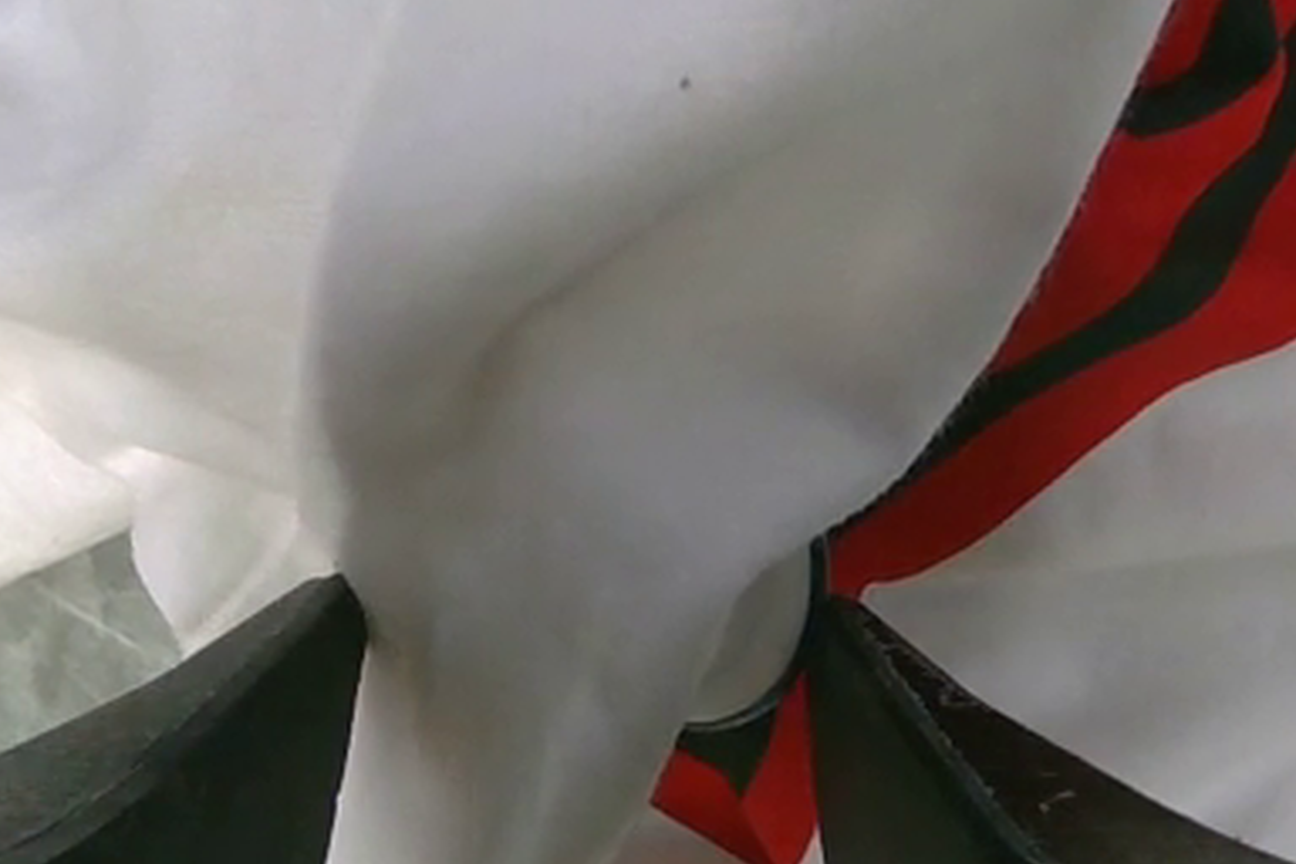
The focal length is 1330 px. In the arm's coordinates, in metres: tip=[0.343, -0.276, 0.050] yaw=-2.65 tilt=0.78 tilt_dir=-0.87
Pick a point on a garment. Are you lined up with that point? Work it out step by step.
Garment: at (511, 241)
Spot straight below the gripper: (577, 617)
Error right in the image ≈ 0.006 m (measured in the arm's xy plane; from this camera angle, the point appears left of the landing spot)
Error up in the image ≈ 0.040 m
Image right, in the arm's axes = (cos(yaw), sin(yaw)) = (cos(-2.65), sin(-2.65)) = (-0.882, -0.472)
Image up, in the arm's axes = (-sin(yaw), cos(yaw)) = (0.472, -0.882)
Move = error right · image right + error up · image up = 0.006 · (-0.882, -0.472) + 0.040 · (0.472, -0.882) = (0.014, -0.038) m
Goal = tip + move = (0.343, -0.276) + (0.014, -0.038) = (0.357, -0.314) m
Length of the move = √(0.014² + (-0.038)²) = 0.040 m
Lined up (within 0.02 m)? 0.040 ≥ 0.02, so no
